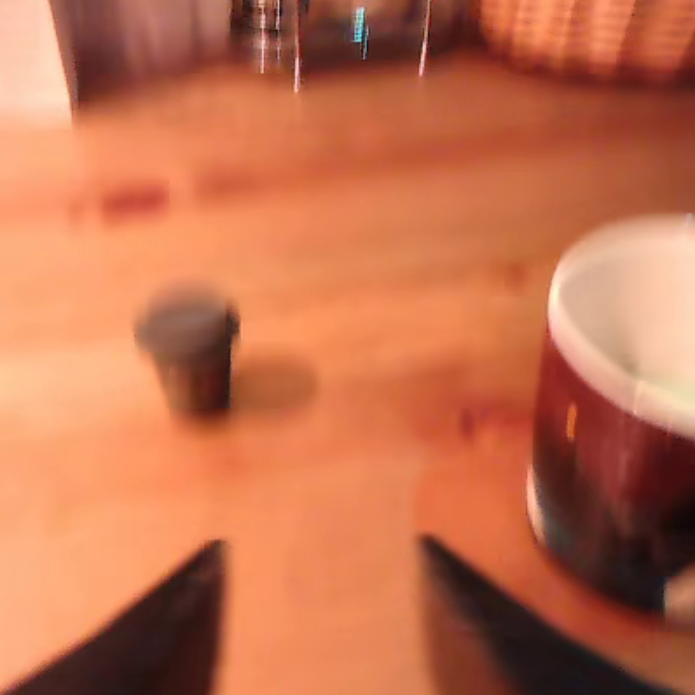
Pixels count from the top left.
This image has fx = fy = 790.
**Range to the small dark brown coffee capsule? Measure in centimetres.**
approx. 25.6 cm

**Range to the coffee cup? Measure in centimetres.**
approx. 17.1 cm

**For the small dark brown coffee capsule, is its width over 4 cm? Reply YES or NO.**
NO

**Give an estimate of the overall length of the small dark brown coffee capsule. Measure in centimetres.**
approx. 4.7 cm

